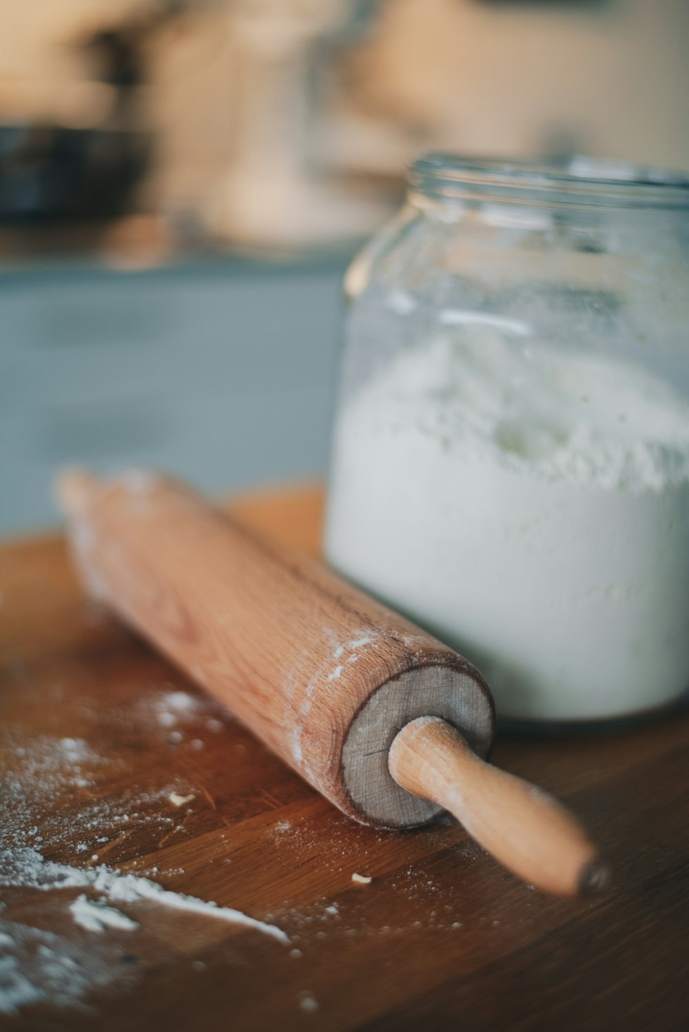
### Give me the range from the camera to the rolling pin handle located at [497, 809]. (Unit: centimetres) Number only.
43.3

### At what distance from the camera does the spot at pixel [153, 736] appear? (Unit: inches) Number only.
21.3

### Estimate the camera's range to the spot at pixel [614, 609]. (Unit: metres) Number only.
0.533

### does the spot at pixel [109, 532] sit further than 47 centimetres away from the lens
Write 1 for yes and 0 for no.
1

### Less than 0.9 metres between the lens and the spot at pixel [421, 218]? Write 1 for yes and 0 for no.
1

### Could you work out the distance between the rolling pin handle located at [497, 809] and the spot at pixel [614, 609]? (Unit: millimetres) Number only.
124

